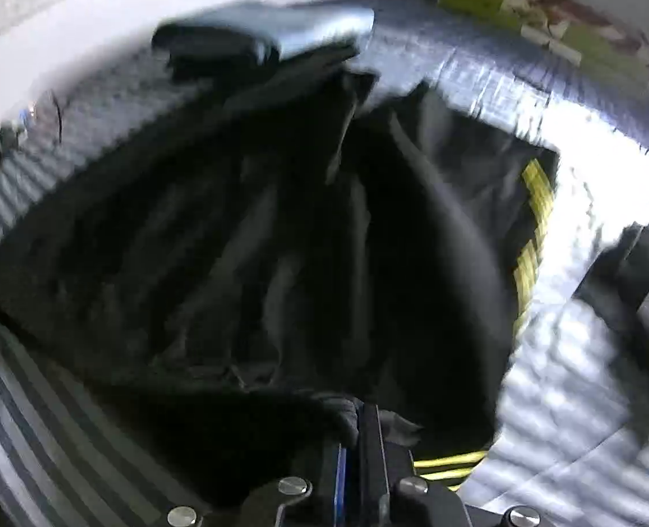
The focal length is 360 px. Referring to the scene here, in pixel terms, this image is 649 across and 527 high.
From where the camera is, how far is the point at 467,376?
172 millimetres

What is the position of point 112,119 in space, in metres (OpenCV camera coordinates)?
(-0.288, -0.208, 0.394)

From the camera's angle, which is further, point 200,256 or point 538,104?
point 538,104

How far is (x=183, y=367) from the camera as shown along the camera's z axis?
0.181m

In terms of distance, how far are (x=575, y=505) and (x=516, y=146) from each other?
1.157 ft

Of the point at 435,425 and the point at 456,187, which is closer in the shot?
the point at 435,425

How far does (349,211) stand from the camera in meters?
0.245

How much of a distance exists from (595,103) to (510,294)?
80.0 centimetres

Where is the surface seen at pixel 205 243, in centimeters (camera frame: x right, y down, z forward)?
(-8.1, -1.6, 23.5)

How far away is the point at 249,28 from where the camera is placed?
37.7 centimetres

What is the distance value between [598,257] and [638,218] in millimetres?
162

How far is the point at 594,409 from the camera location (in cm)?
16.9

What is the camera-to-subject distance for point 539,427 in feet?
0.538

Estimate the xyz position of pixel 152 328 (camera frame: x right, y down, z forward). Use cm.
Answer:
(-10.6, 3.6, 19.6)

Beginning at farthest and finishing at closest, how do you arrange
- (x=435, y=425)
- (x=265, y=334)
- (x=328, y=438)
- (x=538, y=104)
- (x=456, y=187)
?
(x=538, y=104) > (x=456, y=187) > (x=265, y=334) > (x=435, y=425) > (x=328, y=438)

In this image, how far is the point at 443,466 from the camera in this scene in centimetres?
14.1

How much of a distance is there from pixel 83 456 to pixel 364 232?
228 mm

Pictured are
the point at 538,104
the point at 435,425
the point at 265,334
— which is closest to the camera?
the point at 435,425

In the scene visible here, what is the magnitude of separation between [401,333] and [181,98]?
416 millimetres

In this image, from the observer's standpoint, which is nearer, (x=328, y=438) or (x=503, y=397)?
(x=328, y=438)

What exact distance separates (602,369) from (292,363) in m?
0.217

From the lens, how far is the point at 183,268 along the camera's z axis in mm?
223

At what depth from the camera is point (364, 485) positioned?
0.072 m
